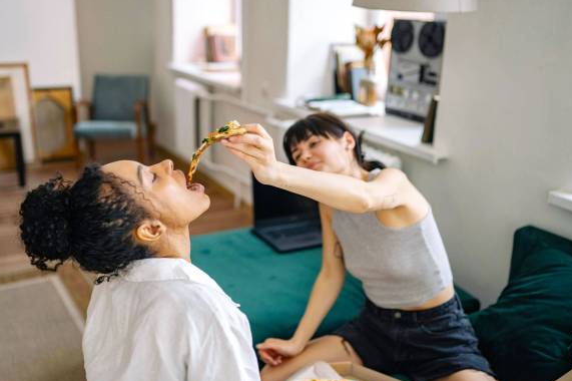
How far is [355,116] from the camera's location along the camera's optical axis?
10.8 feet

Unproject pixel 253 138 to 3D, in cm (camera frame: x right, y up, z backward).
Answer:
(-7, 11, -131)

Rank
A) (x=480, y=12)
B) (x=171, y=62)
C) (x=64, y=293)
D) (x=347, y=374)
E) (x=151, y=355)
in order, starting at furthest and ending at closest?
(x=171, y=62), (x=64, y=293), (x=480, y=12), (x=347, y=374), (x=151, y=355)

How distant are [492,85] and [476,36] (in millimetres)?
203

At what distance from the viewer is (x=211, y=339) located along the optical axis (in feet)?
3.59

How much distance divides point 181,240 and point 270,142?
0.96ft

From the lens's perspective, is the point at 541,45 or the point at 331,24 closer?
the point at 541,45

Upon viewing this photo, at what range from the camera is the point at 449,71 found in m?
2.49

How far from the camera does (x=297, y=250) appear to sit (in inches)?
110

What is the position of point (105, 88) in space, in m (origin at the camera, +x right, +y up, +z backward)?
(-1.65, 0.93, -5.51)

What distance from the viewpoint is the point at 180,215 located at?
4.07 ft

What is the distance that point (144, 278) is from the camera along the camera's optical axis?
118cm

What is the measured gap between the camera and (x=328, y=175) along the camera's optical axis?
147 centimetres

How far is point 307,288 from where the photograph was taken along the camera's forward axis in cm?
243

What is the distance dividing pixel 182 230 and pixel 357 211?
502 millimetres

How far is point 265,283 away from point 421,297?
78 centimetres

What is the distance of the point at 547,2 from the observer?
203cm

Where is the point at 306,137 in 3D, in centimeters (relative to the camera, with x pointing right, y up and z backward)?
(6, 16, -183)

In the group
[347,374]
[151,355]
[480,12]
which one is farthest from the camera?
[480,12]

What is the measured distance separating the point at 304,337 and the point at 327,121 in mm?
707

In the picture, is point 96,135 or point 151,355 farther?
point 96,135

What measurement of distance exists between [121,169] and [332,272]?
102 centimetres
